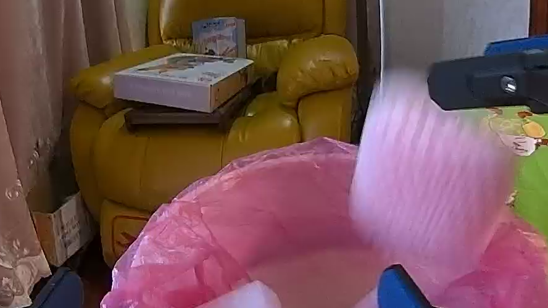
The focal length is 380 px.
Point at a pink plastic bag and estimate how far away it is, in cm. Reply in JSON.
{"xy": [270, 219], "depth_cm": 30.6}
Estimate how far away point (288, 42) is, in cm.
137.6
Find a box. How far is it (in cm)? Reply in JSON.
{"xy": [219, 35], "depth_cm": 128.1}
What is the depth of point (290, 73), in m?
0.958
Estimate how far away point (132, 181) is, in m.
1.041
